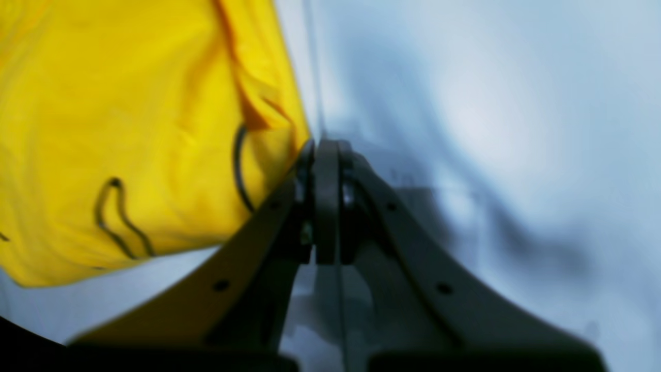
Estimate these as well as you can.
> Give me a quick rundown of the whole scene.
A piece of bright yellow fabric with some dark curved lines on it lies on the left, on a pale, shiny surface. A black gripper reaches in from the bottom with its tips at the fabric's right edge. The right side of the surface is empty apart from soft shadows and reflections.
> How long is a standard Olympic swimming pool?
An Olympic swimming pool is 50 metres long.
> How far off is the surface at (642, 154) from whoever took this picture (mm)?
115 mm
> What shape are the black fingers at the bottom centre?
They're long and taper to narrow tips that meet near the middle of the image.
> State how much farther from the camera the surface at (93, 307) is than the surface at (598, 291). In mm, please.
78 mm
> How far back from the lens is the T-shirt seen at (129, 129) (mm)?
150 mm
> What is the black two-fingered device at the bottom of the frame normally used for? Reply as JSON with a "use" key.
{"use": "gripping and picking up objects"}
